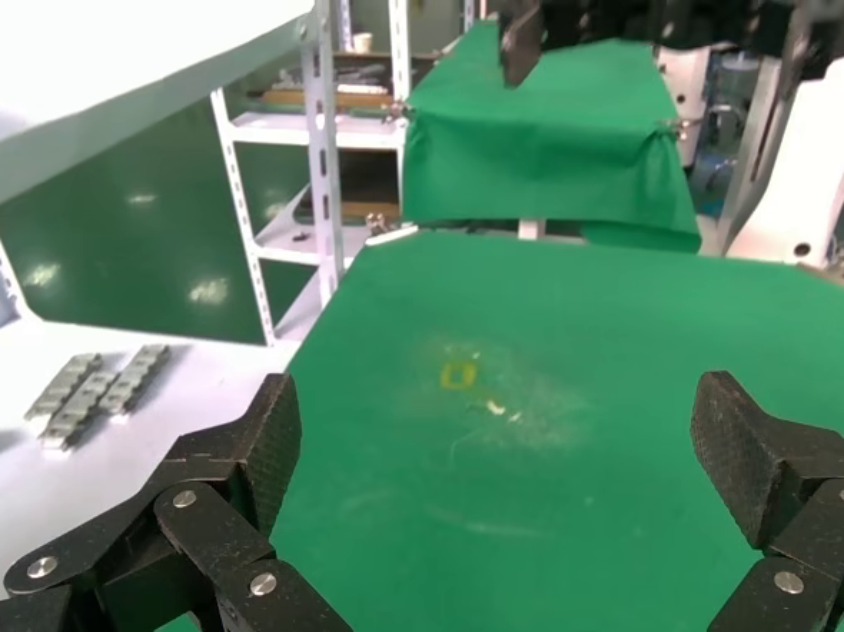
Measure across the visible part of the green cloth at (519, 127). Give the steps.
Actual size ≈ 56.3 cm
Edge pixels: (410, 118), (674, 142)
Size in the image = sqrt((674 - 410)^2 + (142 - 118)^2) = 265 px
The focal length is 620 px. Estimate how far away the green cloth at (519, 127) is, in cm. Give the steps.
Distance from the camera = focal length * actual size / size in the image = 620 * 56.3 / 265 = 131.7 cm
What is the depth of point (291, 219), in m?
1.968
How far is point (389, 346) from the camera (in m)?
0.611
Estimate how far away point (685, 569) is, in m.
0.420
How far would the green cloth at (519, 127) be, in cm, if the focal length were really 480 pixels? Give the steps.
Distance from the camera = focal length * actual size / size in the image = 480 * 56.3 / 265 = 102.0 cm
